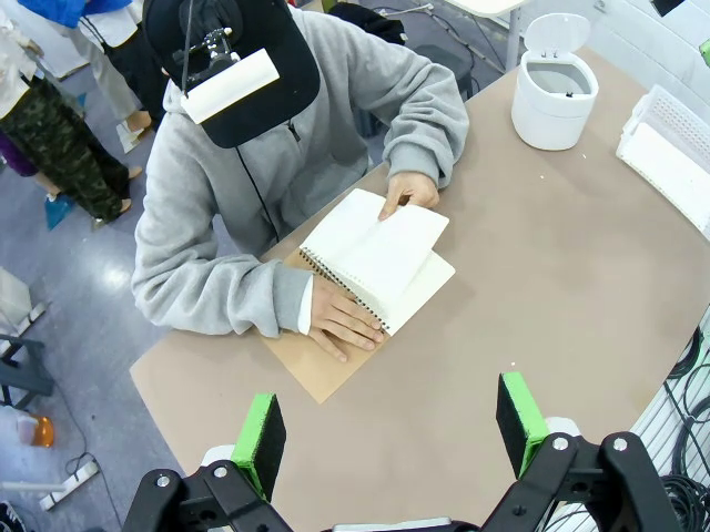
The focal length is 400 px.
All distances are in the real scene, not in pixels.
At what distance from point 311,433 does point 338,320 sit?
0.545ft

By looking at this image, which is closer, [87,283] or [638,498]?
[638,498]

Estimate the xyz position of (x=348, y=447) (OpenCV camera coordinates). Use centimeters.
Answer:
(-0.6, 24.3, 51.7)

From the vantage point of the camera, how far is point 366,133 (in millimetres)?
1816

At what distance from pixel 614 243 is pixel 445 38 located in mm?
1987

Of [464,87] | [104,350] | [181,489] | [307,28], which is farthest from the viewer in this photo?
[104,350]

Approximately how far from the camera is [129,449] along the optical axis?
4.541 ft

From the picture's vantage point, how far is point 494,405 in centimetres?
50.9

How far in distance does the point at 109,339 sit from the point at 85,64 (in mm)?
2594

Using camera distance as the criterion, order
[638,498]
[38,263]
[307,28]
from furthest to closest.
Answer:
[38,263] > [307,28] > [638,498]

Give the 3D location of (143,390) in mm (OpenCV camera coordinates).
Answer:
(-349, 200, 588)

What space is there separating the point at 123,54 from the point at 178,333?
4.444 ft

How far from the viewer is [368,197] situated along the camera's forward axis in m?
0.659

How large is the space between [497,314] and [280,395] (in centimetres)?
33.7

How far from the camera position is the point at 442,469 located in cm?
48.7

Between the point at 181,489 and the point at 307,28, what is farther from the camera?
the point at 307,28

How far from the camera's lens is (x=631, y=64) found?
1443 mm

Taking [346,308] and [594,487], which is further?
[346,308]

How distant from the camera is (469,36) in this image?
6.692 ft

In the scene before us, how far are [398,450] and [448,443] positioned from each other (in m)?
0.068

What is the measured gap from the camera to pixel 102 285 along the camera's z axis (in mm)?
1720

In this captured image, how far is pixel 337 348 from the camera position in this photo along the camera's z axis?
561mm

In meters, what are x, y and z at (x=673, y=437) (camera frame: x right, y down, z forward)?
(0.614, 0.319, 0.541)
